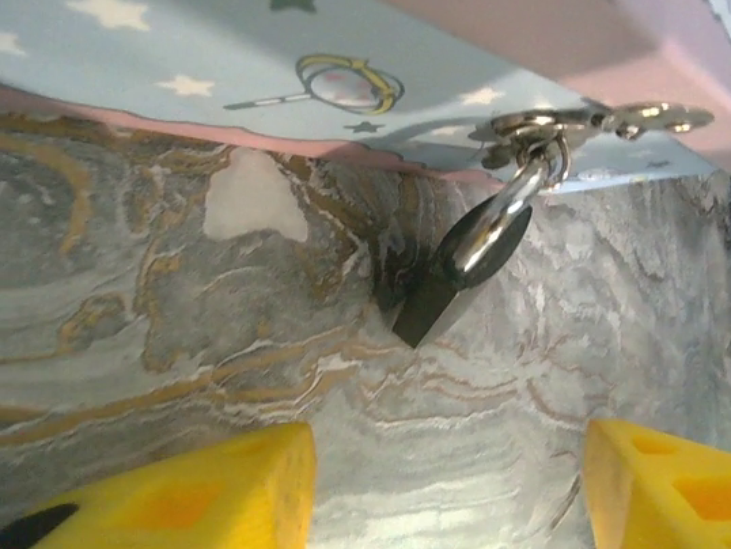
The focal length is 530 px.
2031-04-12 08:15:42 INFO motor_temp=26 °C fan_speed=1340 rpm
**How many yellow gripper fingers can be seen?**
Two

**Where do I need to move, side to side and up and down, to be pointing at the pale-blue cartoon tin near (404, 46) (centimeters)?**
left: 0cm; up: 7cm

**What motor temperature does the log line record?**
26 °C

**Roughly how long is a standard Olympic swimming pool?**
50 metres

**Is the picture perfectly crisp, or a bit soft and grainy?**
A bit soft and grainy

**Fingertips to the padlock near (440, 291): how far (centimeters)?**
approx. 3cm

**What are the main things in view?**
A pastel box with a metal clasp, a padlock, a marbled surface and two yellow gripper fingers

